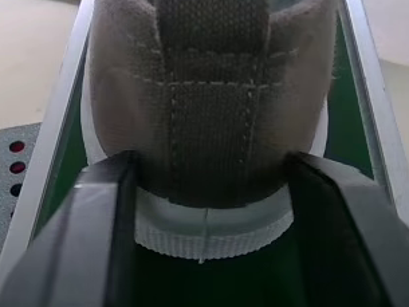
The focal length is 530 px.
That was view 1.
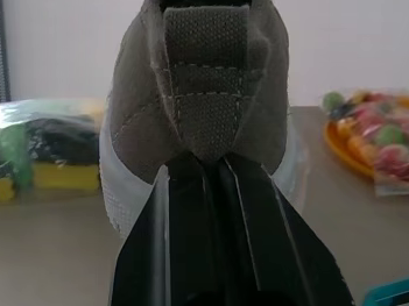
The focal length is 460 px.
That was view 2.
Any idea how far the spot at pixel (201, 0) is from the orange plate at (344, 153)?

0.490 meters

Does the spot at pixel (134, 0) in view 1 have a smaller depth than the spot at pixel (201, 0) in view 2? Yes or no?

Yes

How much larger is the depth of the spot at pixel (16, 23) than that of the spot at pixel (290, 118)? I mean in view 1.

0.181 meters

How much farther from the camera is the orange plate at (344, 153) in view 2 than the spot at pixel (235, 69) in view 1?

0.495 meters

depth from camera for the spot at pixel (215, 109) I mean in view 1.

0.088 meters

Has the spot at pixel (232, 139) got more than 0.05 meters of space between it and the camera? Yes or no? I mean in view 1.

Yes

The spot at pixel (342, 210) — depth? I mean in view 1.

0.079 meters

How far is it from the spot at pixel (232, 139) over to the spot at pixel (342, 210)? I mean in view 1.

0.023 meters

